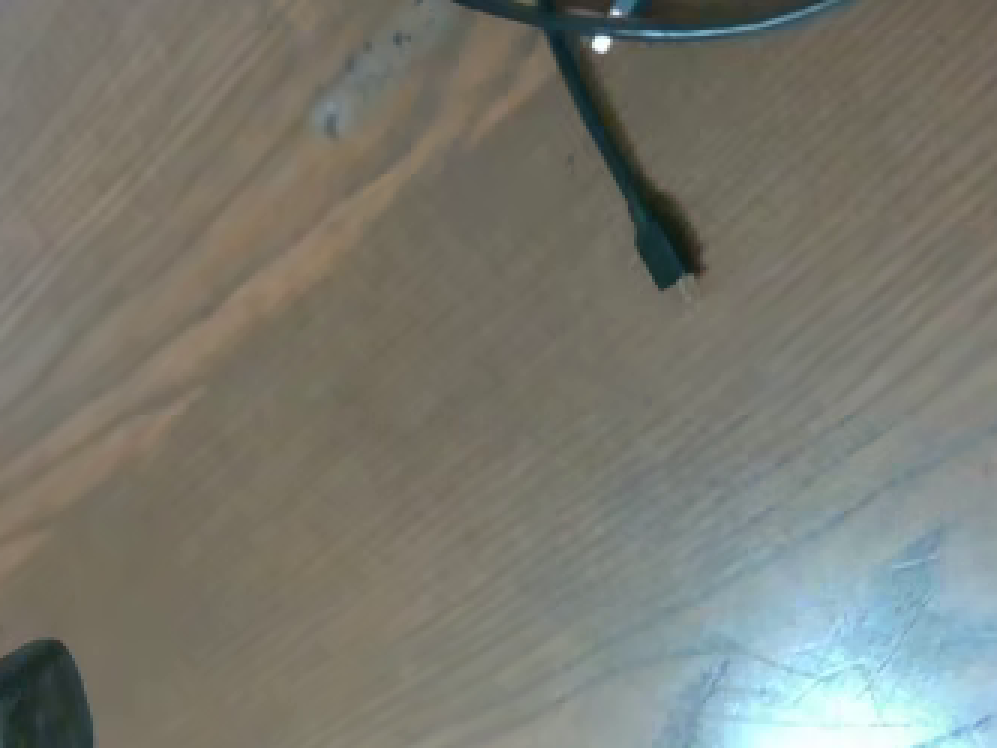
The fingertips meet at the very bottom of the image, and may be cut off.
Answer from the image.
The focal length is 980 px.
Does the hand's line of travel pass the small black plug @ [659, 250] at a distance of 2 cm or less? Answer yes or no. No
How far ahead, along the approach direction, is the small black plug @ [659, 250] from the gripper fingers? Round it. Approx. 22 cm
